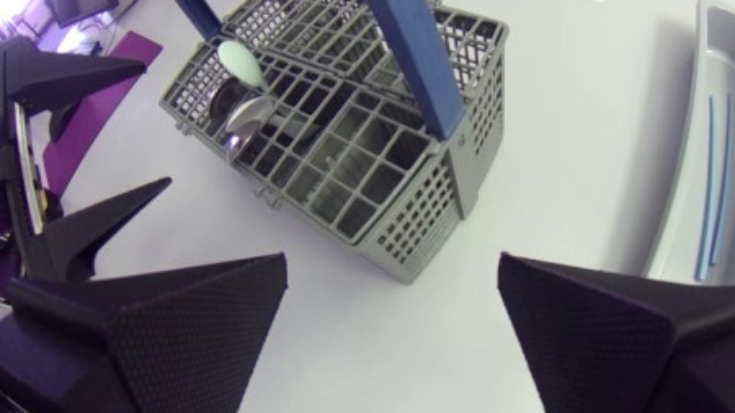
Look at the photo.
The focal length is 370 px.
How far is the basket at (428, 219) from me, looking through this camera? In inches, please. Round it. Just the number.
8
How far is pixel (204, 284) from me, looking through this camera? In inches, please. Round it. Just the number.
3
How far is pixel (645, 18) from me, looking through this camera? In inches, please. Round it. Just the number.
11
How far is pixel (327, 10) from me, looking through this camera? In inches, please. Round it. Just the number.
9
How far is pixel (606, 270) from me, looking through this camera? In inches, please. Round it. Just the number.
9
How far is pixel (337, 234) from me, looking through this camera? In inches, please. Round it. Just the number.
6
